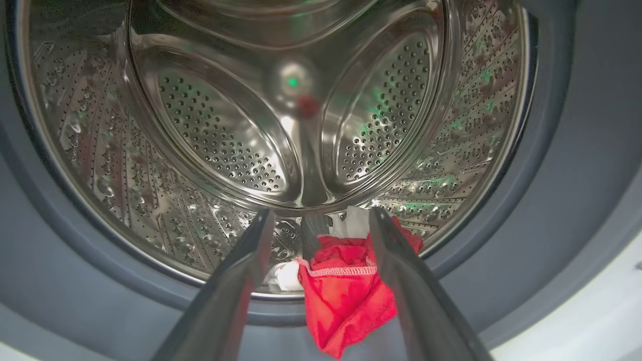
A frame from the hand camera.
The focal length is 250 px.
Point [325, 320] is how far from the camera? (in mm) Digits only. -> 165
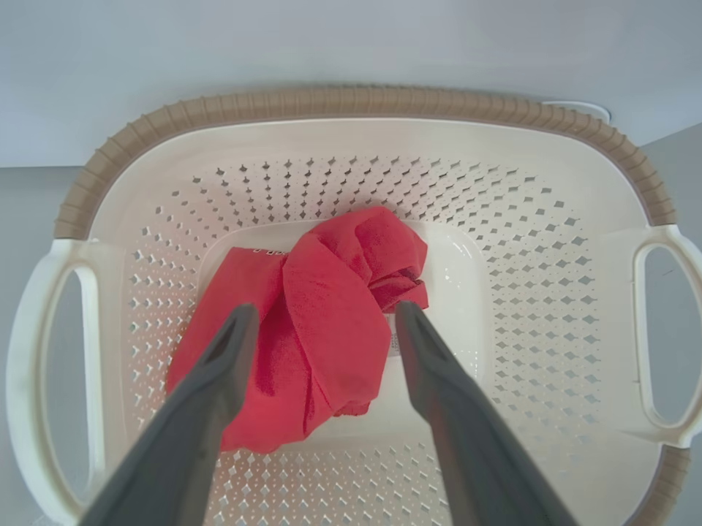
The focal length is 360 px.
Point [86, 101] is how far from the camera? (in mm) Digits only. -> 139
